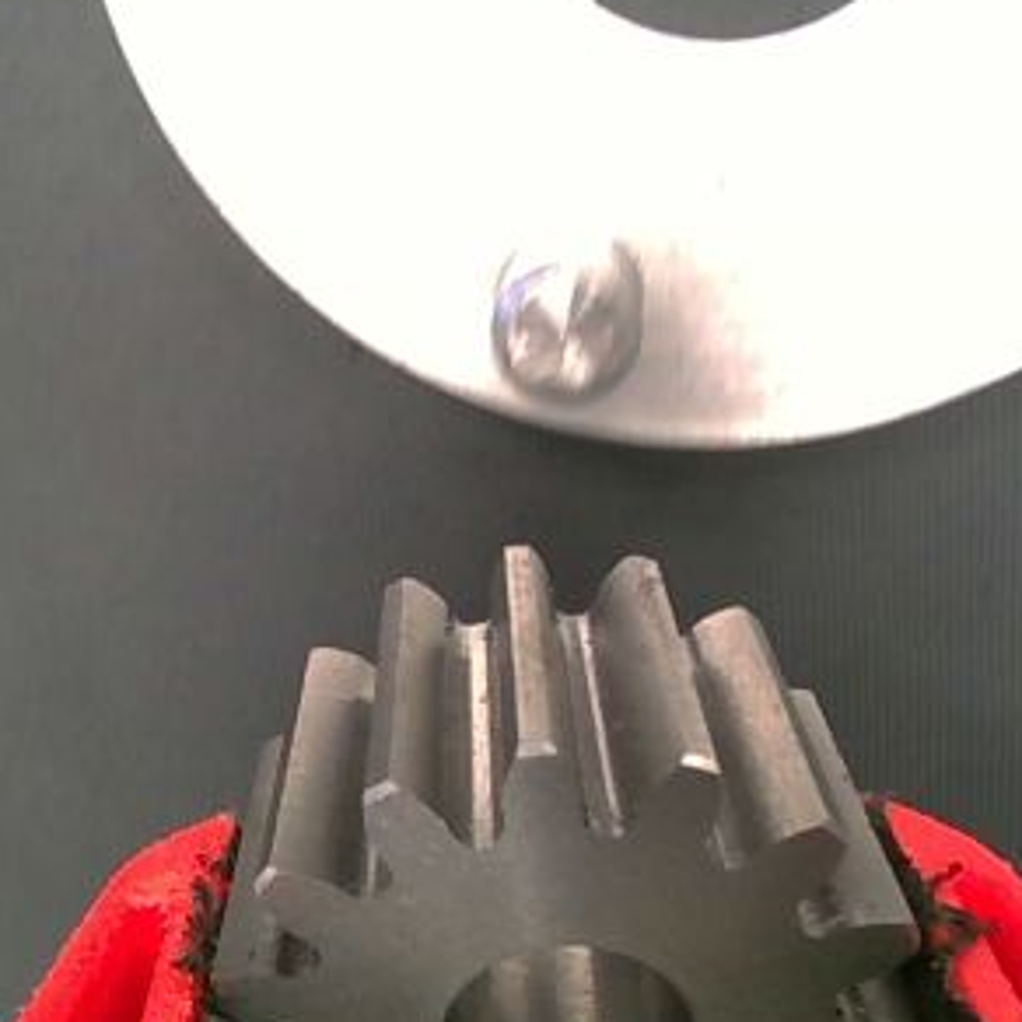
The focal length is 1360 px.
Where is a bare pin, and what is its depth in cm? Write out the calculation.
Position in the image: (561, 323)
Edge pixels: (491, 322), (638, 322)
Size in the image = 638 - 491 = 147 px
True size ≈ 1.7 cm
Distance = focal length × true size / size in the image = 1360 × 1.7 / 147 = 15.7 cm
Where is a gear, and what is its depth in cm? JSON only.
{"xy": [561, 1013], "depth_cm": 8.9}
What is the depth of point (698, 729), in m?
0.07
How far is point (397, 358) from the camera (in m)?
0.15
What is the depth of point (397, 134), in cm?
14.8
